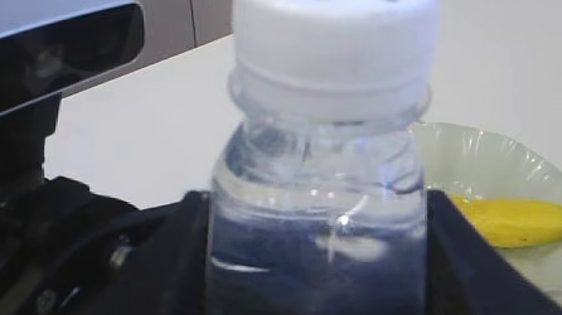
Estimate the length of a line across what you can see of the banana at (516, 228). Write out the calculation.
True size ≈ 4.3 cm
Opposite edges: (515, 247), (518, 199)
Apparent size = sqrt((518 - 515)^2 + (247 - 199)^2) = 48 px
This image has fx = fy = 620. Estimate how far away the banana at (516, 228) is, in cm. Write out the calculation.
Distance = focal length * true size / apparent size = 620 * 4.3 / 48 = 55.5 cm
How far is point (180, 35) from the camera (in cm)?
153.3
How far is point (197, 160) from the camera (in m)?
0.681
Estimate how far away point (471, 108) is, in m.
0.767
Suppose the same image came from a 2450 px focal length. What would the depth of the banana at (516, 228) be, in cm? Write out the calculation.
Distance = focal length * true size / apparent size = 2450 * 4.3 / 48 = 219.5 cm
